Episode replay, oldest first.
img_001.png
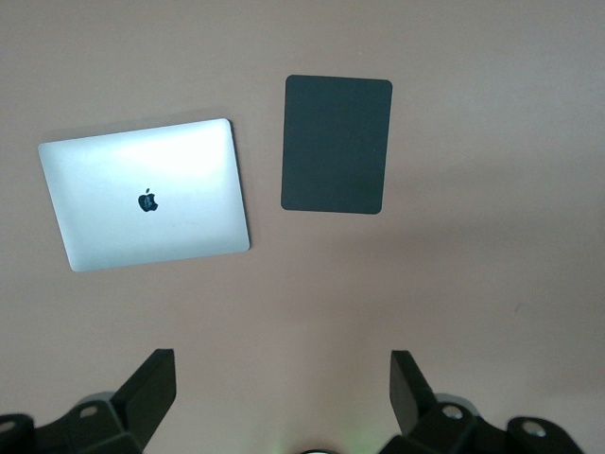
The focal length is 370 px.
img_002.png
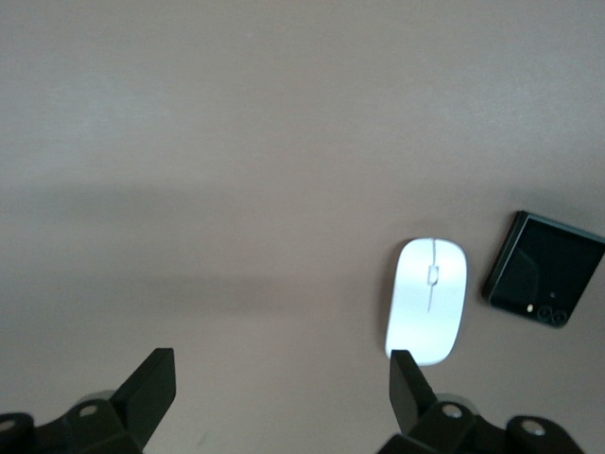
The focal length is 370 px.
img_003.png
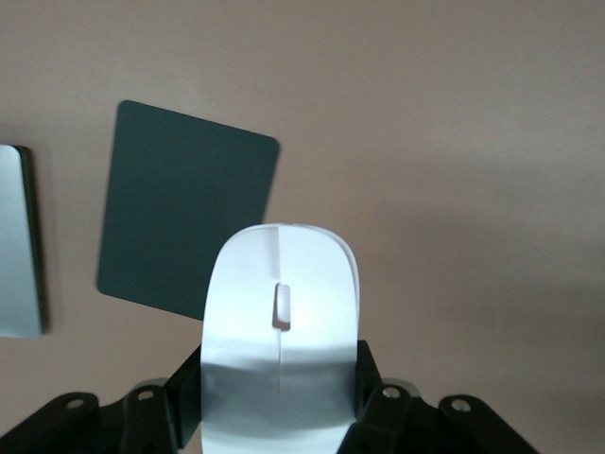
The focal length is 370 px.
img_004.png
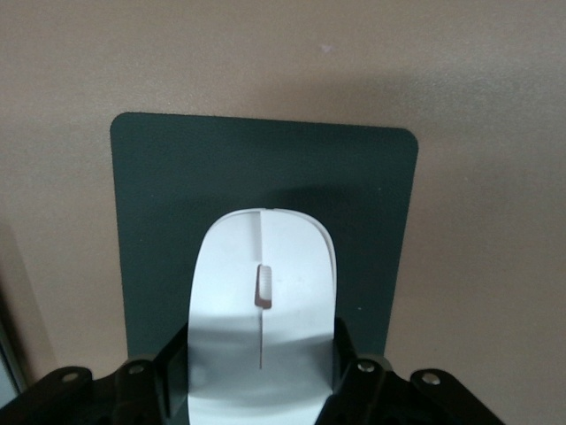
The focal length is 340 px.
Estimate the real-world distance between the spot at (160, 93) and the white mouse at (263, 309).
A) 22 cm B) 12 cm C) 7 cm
B
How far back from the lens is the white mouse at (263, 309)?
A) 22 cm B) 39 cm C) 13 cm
C
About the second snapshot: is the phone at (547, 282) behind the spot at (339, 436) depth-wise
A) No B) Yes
A
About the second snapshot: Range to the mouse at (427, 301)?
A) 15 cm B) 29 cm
B
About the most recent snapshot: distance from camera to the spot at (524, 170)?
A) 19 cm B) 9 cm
A
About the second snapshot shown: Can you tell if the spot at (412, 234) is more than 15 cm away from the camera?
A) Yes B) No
A
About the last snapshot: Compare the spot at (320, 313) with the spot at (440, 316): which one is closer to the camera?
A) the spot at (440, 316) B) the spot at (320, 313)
B
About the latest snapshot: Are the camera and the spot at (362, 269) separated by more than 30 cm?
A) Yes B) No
B
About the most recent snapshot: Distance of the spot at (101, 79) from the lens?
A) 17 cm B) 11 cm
A
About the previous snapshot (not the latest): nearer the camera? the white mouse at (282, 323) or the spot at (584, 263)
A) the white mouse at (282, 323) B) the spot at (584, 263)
A
